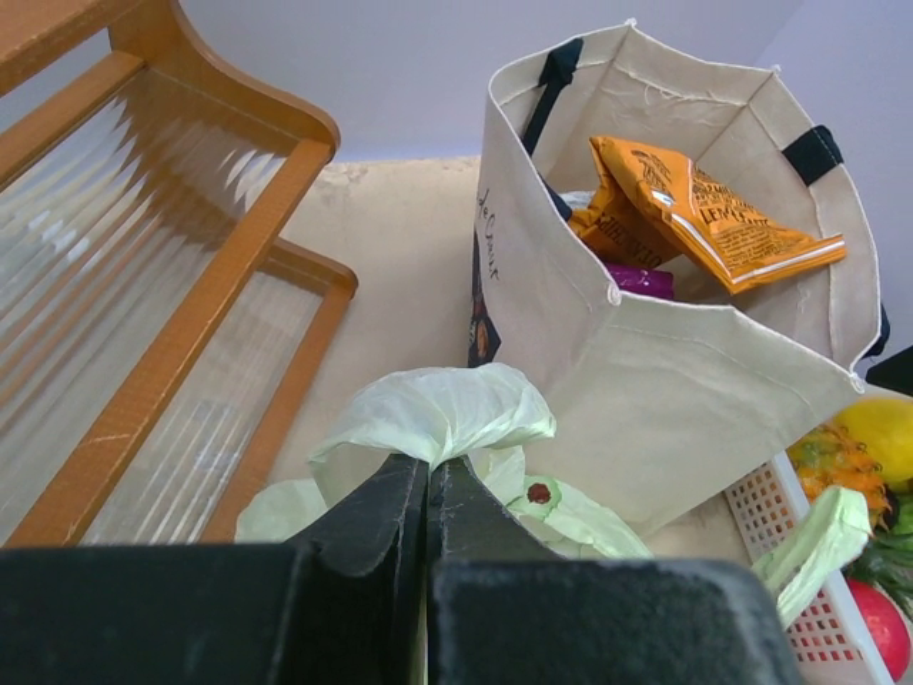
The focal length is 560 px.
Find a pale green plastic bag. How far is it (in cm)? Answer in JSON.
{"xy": [444, 414], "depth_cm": 12.9}
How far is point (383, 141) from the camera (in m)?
0.610
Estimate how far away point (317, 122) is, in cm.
35.5
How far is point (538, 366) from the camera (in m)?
0.312
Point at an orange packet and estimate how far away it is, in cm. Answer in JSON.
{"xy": [713, 214], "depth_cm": 40.7}
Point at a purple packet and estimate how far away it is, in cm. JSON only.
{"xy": [642, 281], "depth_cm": 40.8}
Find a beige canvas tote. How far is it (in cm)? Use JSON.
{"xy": [669, 371], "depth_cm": 30.1}
